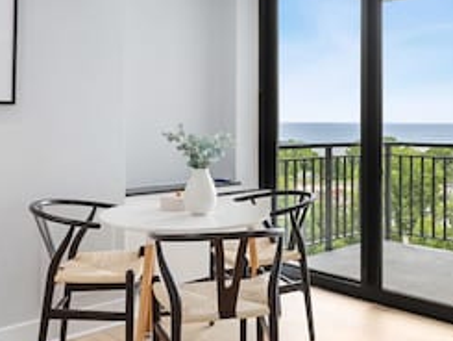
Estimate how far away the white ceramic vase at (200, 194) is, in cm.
279.3
